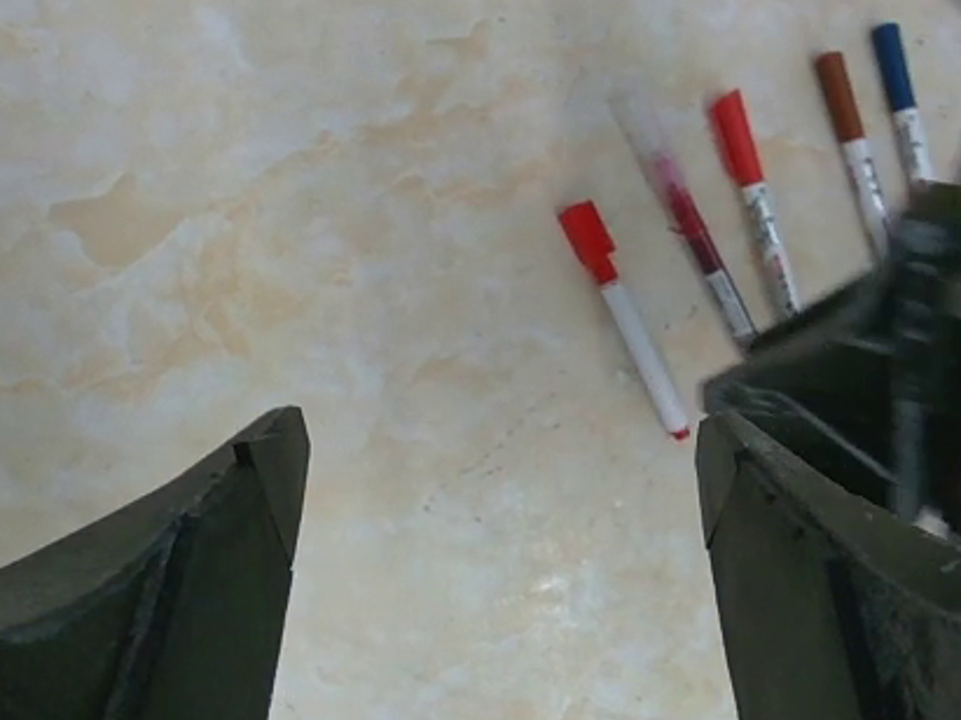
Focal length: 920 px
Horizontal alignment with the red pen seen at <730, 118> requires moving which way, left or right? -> right
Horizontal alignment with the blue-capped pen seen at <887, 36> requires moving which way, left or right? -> right
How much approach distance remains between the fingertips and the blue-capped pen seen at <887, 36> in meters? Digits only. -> 0.298
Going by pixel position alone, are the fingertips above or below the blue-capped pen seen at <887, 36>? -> Below.
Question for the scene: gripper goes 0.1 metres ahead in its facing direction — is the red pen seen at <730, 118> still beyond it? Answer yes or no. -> Yes.
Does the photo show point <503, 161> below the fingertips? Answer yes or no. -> No.
